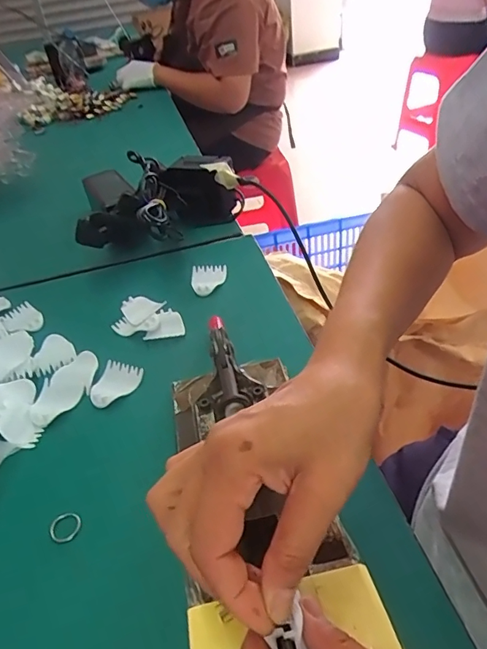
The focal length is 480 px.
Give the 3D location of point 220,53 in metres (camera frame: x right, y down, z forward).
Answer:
(-0.058, -0.688, 1.220)

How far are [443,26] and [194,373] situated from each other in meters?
2.546

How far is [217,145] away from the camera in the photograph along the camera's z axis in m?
1.359

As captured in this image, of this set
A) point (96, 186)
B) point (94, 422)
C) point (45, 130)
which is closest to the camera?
point (94, 422)

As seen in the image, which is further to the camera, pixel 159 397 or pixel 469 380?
pixel 469 380

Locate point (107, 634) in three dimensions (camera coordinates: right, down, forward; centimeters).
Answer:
(-8.5, 19.4, 30.1)

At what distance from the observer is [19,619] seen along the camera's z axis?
0.983 feet

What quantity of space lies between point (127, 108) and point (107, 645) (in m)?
1.205

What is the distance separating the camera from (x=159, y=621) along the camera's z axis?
308 millimetres

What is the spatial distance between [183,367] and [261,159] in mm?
1222

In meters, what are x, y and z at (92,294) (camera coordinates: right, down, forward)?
(-0.169, -0.034, 0.536)

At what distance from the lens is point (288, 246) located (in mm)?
1308

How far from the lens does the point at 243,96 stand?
1302mm

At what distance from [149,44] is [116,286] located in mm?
1225

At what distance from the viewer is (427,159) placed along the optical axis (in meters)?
0.369

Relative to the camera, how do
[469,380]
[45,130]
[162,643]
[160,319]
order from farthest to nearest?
1. [45,130]
2. [469,380]
3. [160,319]
4. [162,643]

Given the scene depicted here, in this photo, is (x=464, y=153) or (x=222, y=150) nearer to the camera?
(x=464, y=153)

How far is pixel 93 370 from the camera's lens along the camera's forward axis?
442 millimetres

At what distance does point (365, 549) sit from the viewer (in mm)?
292

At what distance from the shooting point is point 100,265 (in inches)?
23.23

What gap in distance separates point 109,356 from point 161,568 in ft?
0.648

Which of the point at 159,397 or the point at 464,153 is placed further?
the point at 159,397

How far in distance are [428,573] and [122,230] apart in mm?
460
